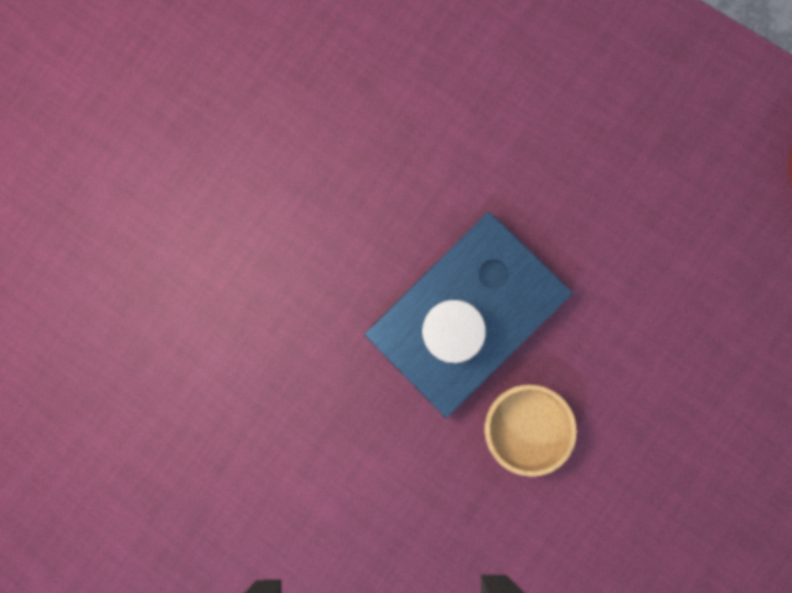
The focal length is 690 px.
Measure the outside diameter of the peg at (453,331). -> 0.04 m
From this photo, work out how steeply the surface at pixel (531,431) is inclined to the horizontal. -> 0°
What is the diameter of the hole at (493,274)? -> 0.02 m
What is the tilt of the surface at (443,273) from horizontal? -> 0°
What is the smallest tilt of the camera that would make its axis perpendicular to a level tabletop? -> 6°
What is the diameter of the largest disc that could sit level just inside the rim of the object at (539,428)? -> 0.05 m
